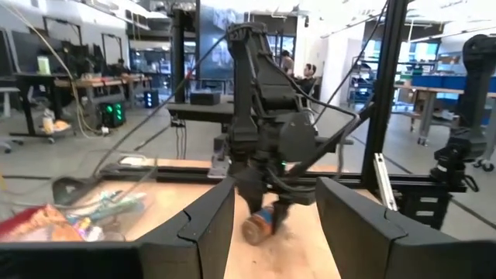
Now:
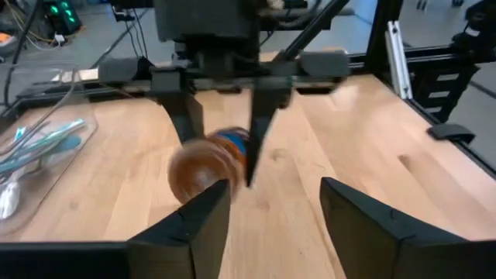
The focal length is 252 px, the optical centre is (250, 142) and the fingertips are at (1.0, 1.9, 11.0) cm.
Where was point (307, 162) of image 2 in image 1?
[312, 244]
